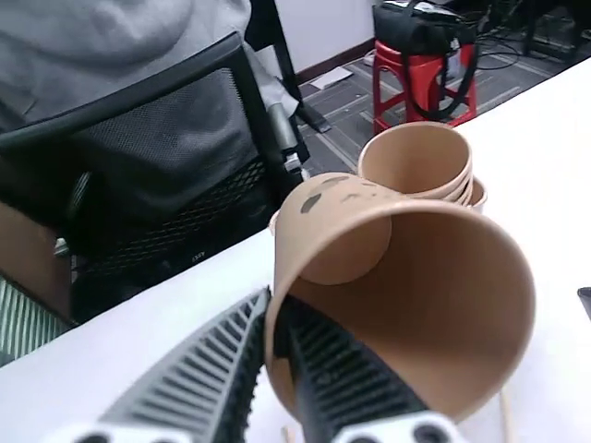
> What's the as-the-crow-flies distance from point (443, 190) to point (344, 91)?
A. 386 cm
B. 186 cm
B.
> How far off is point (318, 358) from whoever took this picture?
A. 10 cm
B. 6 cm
A.
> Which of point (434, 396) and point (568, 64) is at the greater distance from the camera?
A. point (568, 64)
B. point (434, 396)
A.
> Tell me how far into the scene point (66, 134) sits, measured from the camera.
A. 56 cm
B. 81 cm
A.
